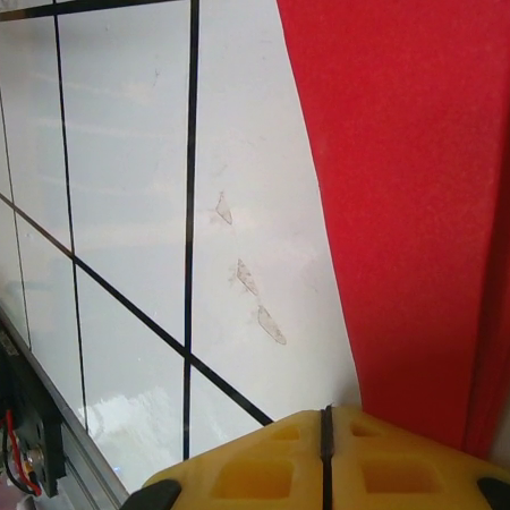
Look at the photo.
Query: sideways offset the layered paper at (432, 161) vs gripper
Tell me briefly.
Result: Probably 1.4 centimetres right.
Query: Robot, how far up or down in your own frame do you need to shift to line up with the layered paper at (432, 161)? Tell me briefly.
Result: Move 5.7 centimetres up.
